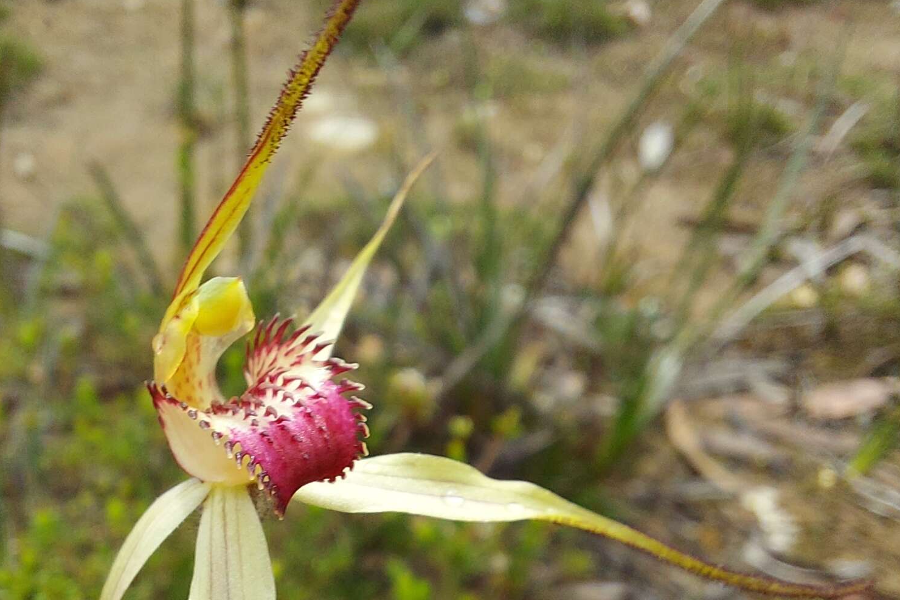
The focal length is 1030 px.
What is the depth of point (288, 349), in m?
0.078
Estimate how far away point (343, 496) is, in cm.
7.6
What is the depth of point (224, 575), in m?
0.071
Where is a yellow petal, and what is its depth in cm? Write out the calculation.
Pixel: (509, 504)
Edge pixels: (300, 489), (858, 589)
Size in pixels = sqrt((858 - 300)**2 + (589 - 489)**2) = 567 px
True size ~ 4.2 cm
Distance from the camera = focal length * true size / size in pixels = 1030 * 4.2 / 567 = 7.6 cm
